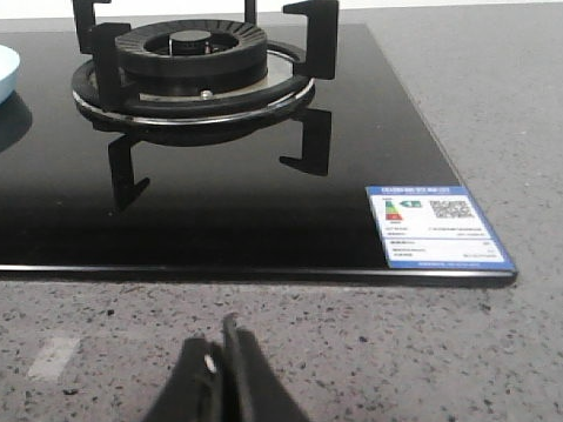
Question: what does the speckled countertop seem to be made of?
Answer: granite or similar stone

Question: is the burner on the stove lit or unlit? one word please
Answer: unlit

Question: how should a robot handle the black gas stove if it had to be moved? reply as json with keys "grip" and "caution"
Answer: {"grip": "hold it from opposite edges and keep it level", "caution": "make sure it's off and cool, and don't knock the glossy top"}

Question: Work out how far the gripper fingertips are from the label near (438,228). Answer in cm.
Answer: The label near (438,228) is located 16.1 centimeters from the end effector's fingertips.

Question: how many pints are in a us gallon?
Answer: there are 8 pints in a us gallon.

